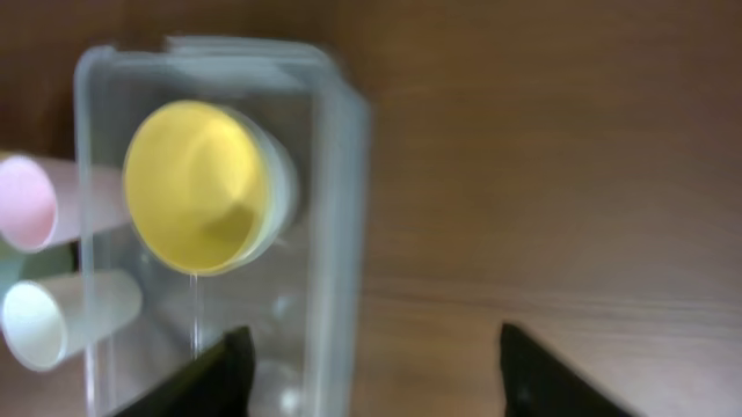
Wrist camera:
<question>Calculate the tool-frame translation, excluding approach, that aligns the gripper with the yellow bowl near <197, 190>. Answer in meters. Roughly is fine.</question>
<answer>0.13 meters to the left, then 0.04 meters down.</answer>
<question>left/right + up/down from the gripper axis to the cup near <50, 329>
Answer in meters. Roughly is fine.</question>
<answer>0.29 meters to the left, then 0.17 meters down.</answer>
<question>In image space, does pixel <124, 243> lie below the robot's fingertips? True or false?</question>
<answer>False.</answer>
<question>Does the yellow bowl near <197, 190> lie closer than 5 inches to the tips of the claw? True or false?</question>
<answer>False.</answer>
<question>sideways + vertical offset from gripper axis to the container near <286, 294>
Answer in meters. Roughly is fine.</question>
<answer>0.07 meters to the left, then 0.14 meters down.</answer>
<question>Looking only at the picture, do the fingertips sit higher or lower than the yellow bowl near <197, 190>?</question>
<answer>Lower.</answer>
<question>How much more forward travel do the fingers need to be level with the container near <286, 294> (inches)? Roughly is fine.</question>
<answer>8 inches.</answer>
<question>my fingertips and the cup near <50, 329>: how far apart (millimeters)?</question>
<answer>389 millimeters.</answer>
